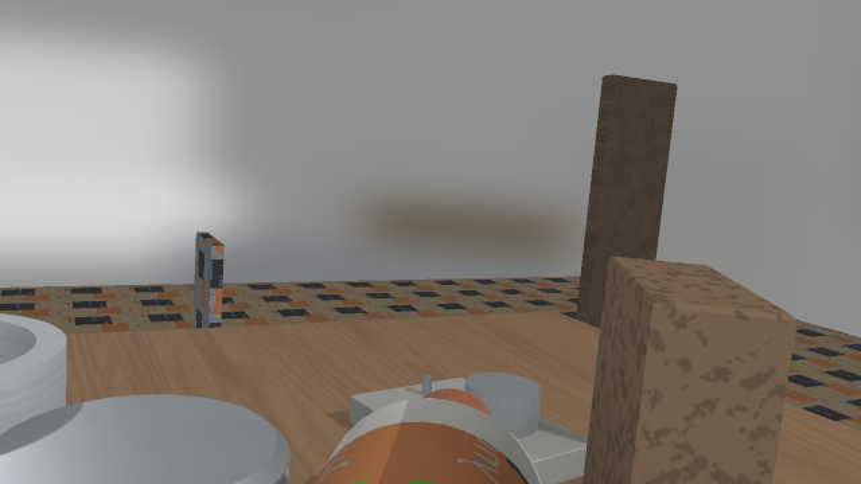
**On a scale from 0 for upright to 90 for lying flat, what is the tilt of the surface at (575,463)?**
Around 0°.

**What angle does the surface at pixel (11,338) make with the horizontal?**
Around 90°.

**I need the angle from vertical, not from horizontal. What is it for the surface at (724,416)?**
Around 0°.

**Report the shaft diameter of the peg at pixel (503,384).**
Around 3.2 cm.

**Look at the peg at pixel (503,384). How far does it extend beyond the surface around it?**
Around 1.7 cm.

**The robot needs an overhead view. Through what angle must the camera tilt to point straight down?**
Around 82°.

